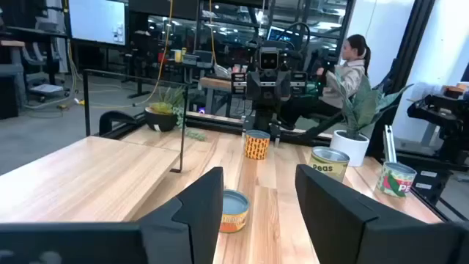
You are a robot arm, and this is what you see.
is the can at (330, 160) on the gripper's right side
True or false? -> true
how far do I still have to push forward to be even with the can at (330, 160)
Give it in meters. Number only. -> 0.272
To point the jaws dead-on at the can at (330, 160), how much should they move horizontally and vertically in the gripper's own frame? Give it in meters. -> right 0.150 / down 0.125
